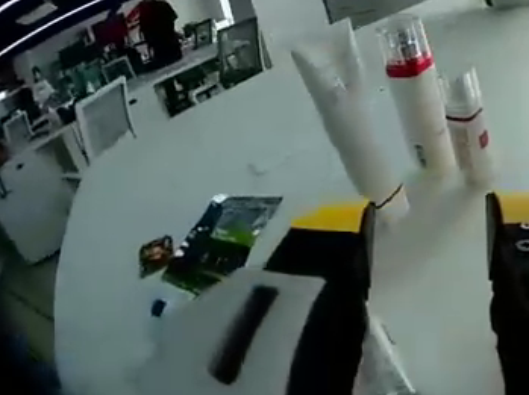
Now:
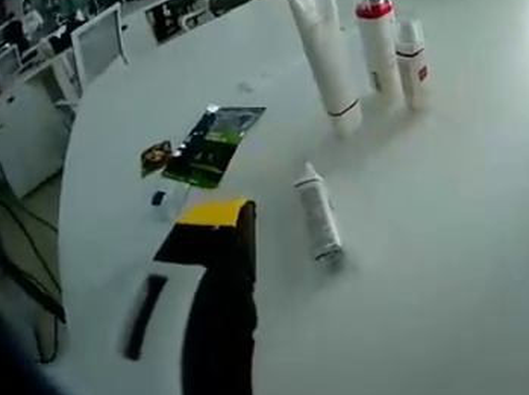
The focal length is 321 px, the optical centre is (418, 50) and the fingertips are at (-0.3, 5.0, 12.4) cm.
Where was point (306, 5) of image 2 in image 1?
[319, 61]
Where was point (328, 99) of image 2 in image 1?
[362, 184]
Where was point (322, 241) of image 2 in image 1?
[385, 388]
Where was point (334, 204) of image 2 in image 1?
[393, 336]
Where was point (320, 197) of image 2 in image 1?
[373, 331]
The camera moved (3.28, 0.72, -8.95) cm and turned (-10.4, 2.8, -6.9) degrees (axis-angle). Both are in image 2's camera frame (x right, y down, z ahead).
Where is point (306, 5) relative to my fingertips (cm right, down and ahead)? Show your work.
Match in image 1: (319, 61)
Lens distortion: too large to triangulate
Depth by eye ≈ 30.2 cm
Right of the camera ≈ -11.0 cm
Down from the camera ≈ -4.5 cm
Offset = (right, down, depth) − fingertips = (-11.0, -4.5, 30.2) − (-0.3, 5.0, 12.4) = (-10.7, -9.5, 17.8) cm
Between the fingers? no
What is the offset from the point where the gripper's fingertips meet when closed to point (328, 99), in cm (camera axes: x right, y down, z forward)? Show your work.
Match in image 1: (362, 184)
Lens distortion: too large to triangulate
Depth by eye ≈ 34.9 cm
Right of the camera ≈ -10.1 cm
Down from the camera ≈ 5.5 cm
Offset = (right, down, depth) − fingertips = (-10.1, 5.5, 34.9) − (-0.3, 5.0, 12.4) = (-9.8, 0.5, 22.5) cm
Between the fingers? no
